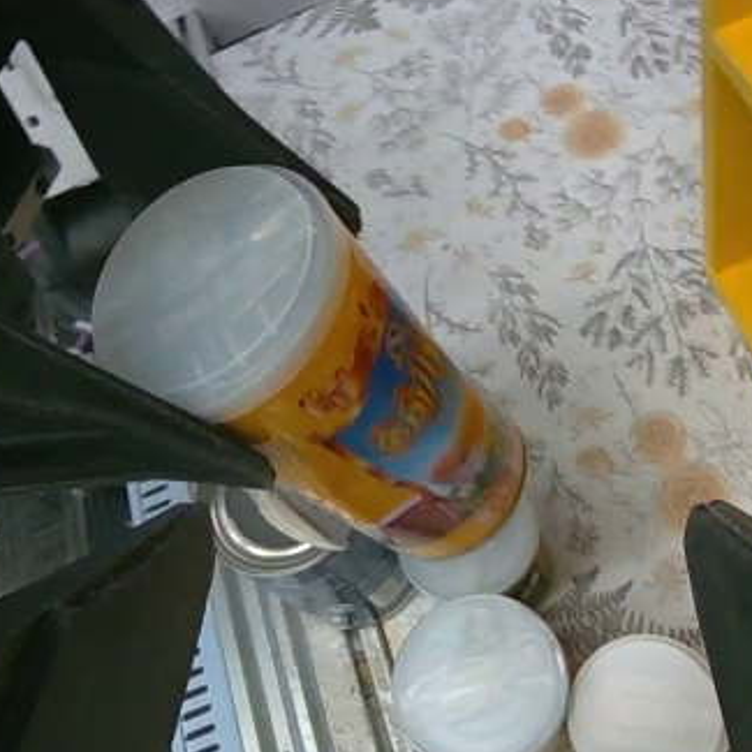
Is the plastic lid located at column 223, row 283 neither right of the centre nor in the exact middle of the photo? yes
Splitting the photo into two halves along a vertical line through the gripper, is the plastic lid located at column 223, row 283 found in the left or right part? left
